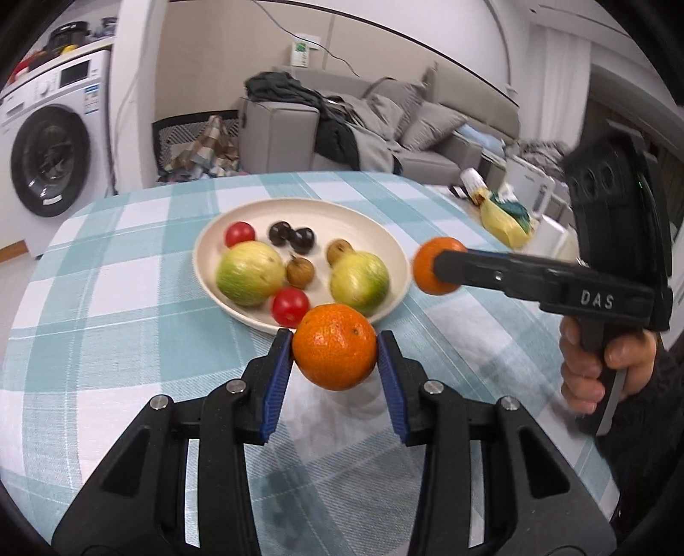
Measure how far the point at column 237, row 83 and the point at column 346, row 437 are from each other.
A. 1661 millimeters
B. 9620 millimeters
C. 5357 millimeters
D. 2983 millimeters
A
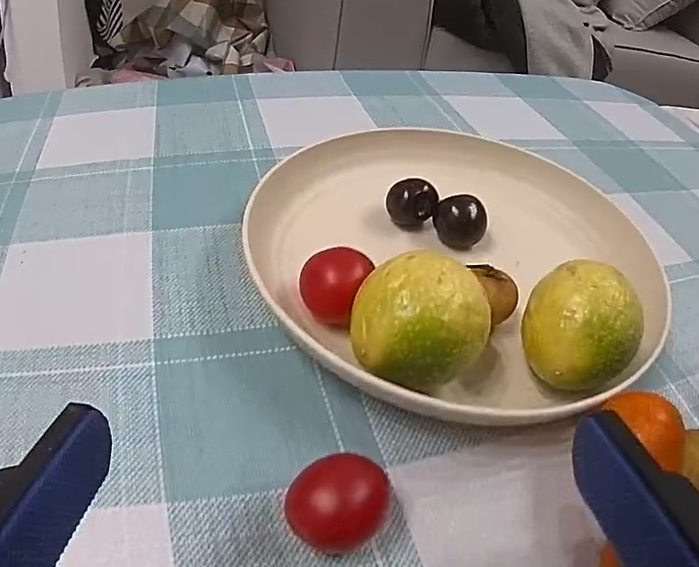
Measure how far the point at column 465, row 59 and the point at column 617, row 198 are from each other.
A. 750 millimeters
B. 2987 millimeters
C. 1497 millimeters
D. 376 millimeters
A
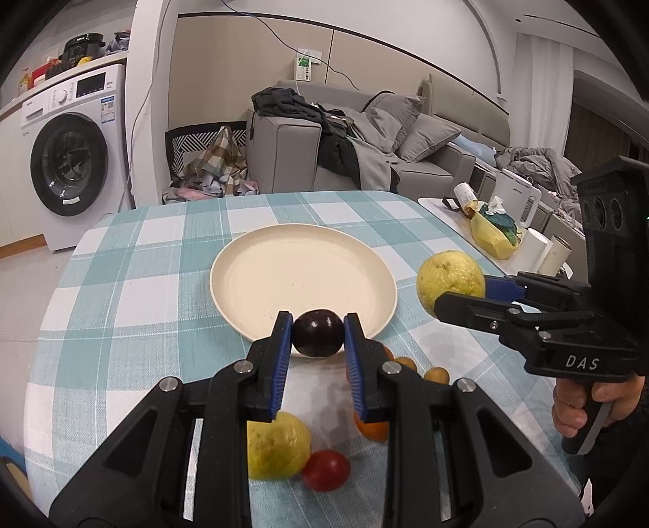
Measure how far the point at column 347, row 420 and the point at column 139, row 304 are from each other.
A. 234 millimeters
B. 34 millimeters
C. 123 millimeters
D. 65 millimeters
A
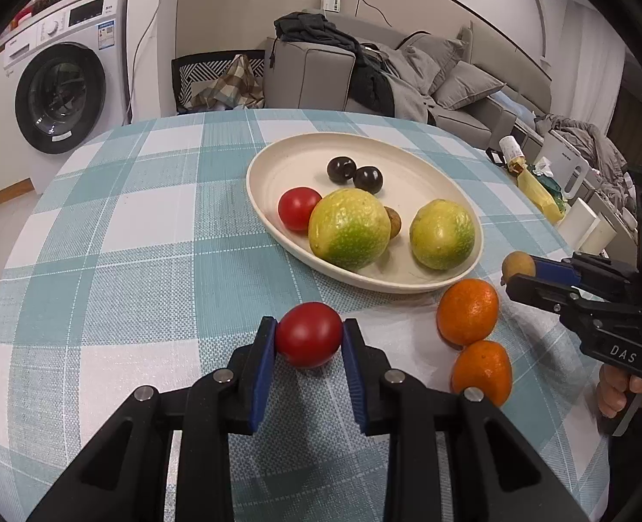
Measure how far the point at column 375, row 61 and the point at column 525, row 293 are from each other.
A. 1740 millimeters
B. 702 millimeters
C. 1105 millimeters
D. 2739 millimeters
C
